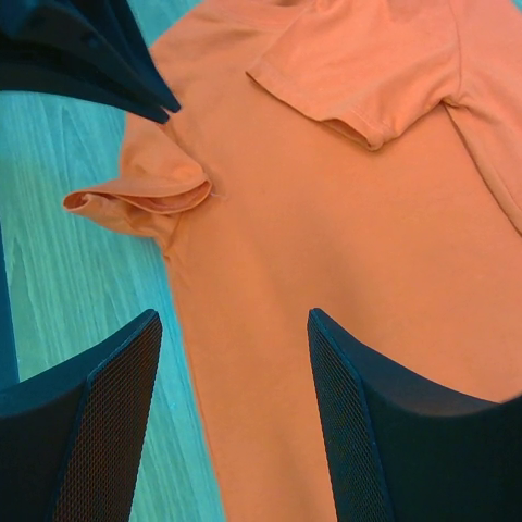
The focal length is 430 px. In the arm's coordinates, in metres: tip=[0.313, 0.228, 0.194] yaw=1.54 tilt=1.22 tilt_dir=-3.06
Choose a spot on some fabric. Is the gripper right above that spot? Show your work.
Fabric: at (273, 212)
Spot straight below the gripper: (312, 365)
Offset right in the picture ≈ -0.025 m
Offset up in the picture ≈ 0.121 m
Picture right, in the arm's axes = (cos(yaw), sin(yaw)) = (cos(1.54), sin(1.54)) = (0.031, 1.000)
Picture up, in the arm's axes = (-sin(yaw), cos(yaw)) = (-1.000, 0.031)
Move = offset right × picture right + offset up × picture up = -0.025 × (0.031, 1.000) + 0.121 × (-1.000, 0.031) = (-0.122, -0.021) m
New position = tip + move = (0.313, 0.228) + (-0.122, -0.021) = (0.191, 0.207) m
Distance to move = √((-0.122)² + (-0.021)²) = 0.124 m
Lined up (within 0.02 m)? 0.124 ≥ 0.02, so no
